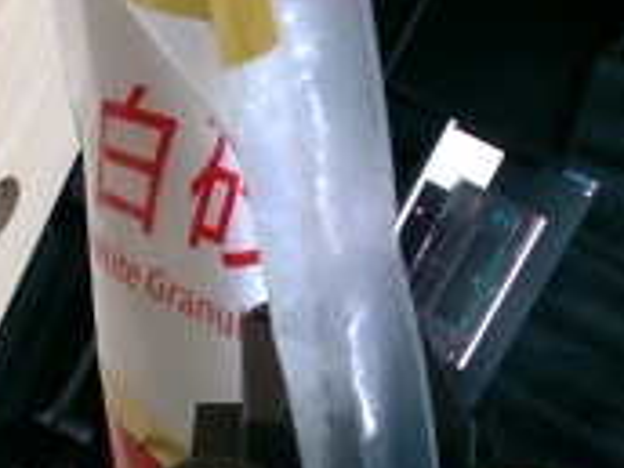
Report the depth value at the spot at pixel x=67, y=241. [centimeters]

123 centimeters

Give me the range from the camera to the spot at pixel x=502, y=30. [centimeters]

180 centimeters

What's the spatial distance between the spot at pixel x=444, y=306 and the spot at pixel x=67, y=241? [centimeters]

85 centimeters

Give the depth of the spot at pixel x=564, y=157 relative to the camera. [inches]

69 inches

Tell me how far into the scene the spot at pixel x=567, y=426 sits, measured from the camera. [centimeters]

200 centimeters

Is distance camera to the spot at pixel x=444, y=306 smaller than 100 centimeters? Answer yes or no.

no

